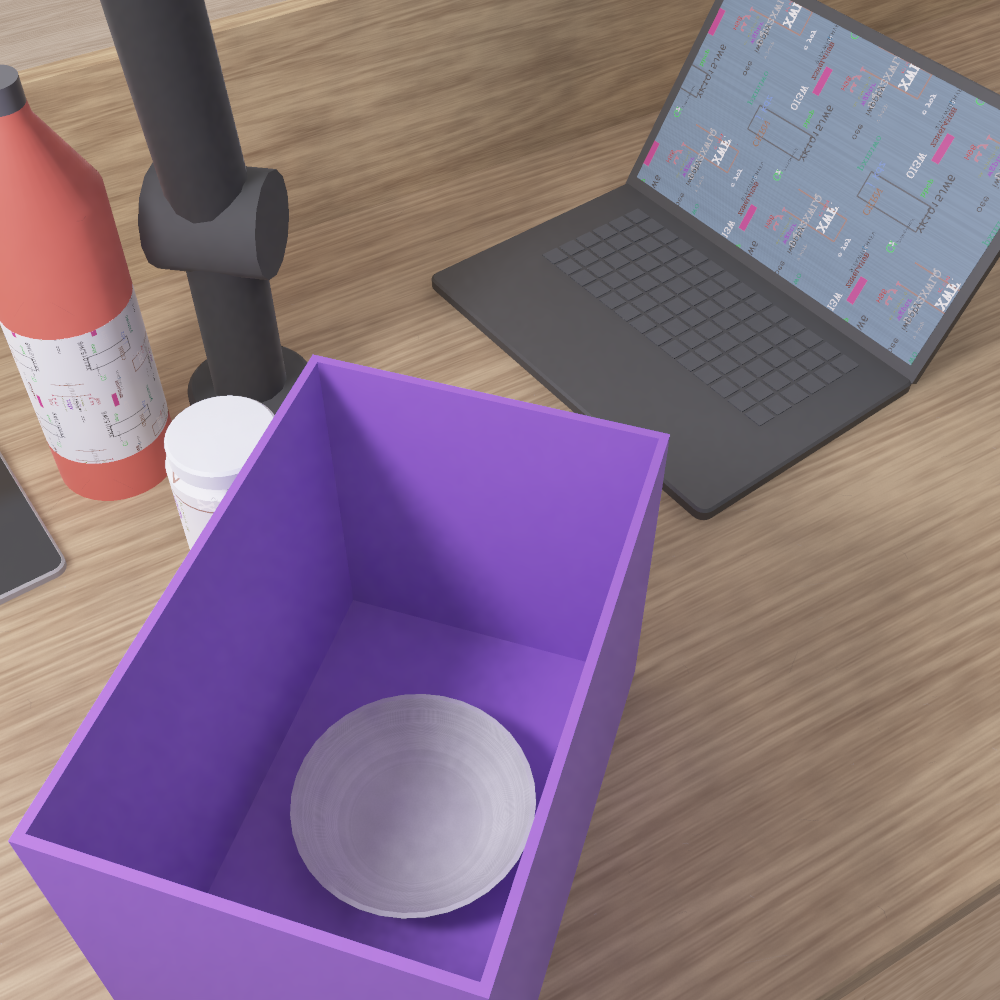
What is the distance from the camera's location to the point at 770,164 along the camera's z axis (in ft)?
3.40

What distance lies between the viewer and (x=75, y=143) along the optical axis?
3.106 feet

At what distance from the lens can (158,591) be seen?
0.84 m

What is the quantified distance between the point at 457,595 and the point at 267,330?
244 mm

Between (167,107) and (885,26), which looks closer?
(167,107)

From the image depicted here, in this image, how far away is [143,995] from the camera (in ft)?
1.95

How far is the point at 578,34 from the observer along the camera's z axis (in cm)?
112.5

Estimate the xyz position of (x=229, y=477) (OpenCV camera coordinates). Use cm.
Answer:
(-15.6, -1.3, 71.0)

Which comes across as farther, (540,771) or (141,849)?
(540,771)

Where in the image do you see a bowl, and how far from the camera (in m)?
(412, 806), 0.728 m

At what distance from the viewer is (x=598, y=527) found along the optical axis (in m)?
0.70

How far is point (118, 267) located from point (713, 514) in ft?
1.44

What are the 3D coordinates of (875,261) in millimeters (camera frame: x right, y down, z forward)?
(298, -190, 976)

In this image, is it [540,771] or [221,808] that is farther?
[540,771]

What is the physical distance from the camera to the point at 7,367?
99.0 cm

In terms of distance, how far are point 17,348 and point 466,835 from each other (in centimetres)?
42.3

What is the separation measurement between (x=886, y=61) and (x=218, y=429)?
1.979ft

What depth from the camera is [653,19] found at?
1.16 m
